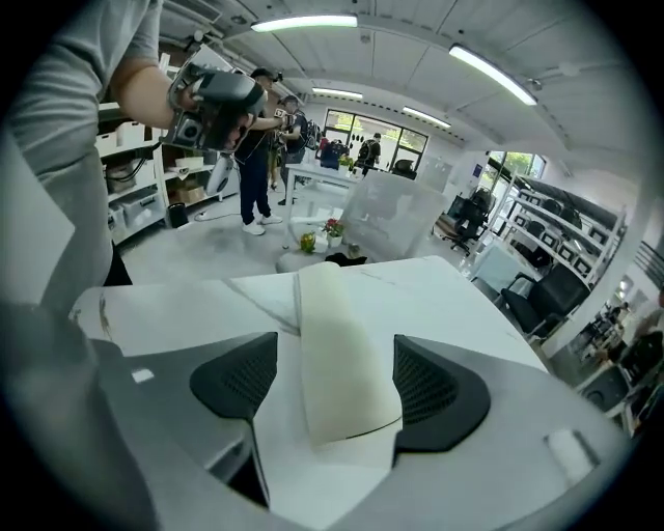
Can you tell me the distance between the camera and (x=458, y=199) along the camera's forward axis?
4.477 meters

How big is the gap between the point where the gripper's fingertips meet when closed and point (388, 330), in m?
0.099

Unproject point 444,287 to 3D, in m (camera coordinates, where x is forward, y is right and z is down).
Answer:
(0.253, 0.208, 0.056)

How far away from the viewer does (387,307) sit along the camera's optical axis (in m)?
0.195

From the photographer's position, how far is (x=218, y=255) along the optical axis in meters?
1.304

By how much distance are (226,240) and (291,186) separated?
947 millimetres

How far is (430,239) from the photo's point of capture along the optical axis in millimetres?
2937

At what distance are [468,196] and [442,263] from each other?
6.492m

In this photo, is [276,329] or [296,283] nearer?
[276,329]

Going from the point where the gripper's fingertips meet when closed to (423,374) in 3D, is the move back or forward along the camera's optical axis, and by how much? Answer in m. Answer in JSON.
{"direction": "back", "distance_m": 0.057}

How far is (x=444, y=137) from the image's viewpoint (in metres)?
3.562

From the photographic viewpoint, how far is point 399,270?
10.44 inches

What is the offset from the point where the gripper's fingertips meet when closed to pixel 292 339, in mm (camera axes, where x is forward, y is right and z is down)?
(29, -32, 25)

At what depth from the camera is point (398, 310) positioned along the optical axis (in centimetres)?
19.5

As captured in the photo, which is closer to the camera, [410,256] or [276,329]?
[276,329]

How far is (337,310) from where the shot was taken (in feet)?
0.525

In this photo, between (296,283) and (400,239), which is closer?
(296,283)

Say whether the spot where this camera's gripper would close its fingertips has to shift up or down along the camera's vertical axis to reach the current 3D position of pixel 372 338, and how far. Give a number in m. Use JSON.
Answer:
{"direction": "down", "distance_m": 0.035}

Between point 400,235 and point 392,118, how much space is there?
5.450 meters

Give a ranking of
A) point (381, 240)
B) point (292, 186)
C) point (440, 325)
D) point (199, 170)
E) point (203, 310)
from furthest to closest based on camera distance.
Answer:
point (199, 170) → point (292, 186) → point (381, 240) → point (440, 325) → point (203, 310)

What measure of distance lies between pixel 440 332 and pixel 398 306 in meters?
0.069

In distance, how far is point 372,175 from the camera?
2.504ft

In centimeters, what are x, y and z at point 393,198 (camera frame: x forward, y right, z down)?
(68.1, 28.4, -28.0)

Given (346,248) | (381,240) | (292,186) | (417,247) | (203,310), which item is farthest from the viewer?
(292,186)

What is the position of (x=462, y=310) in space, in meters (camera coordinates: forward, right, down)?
(0.212, 0.218, 0.089)

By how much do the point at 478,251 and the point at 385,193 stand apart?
3412 mm

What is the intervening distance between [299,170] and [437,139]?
17.593 feet
